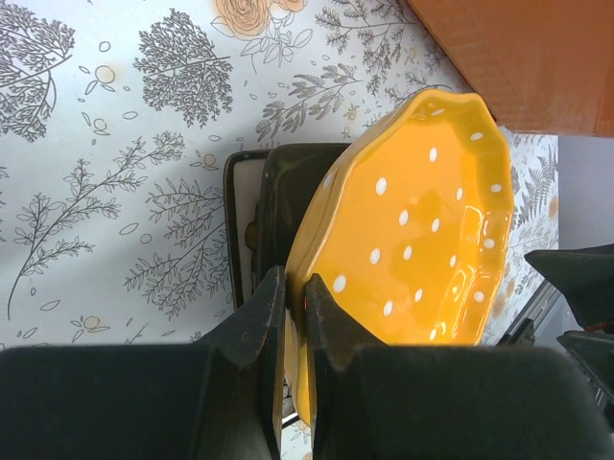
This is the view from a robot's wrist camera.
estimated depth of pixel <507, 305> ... 58.0 centimeters.
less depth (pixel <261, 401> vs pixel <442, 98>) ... Pixel <261, 401>.
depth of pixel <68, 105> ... 18.6 centimeters.
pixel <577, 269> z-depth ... 35.5 centimeters.
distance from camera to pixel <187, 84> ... 22.1 centimeters.
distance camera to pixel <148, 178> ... 21.6 centimeters.
